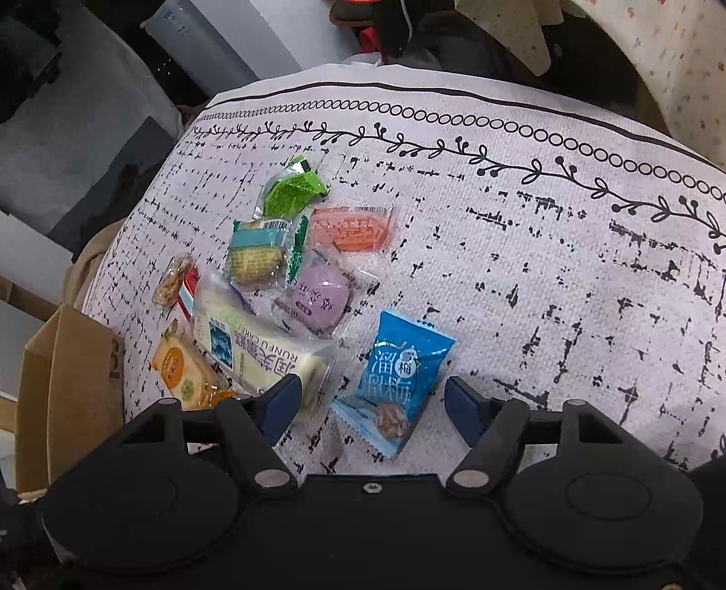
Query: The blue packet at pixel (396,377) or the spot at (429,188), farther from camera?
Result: the spot at (429,188)
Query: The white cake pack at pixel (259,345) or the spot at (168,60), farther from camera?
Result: the spot at (168,60)
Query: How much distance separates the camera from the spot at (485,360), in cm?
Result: 16.0 cm
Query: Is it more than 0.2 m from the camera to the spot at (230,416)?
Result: nope
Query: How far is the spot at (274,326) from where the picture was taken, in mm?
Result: 190 mm
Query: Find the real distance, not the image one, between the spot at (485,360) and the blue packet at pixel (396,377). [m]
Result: 0.046 m
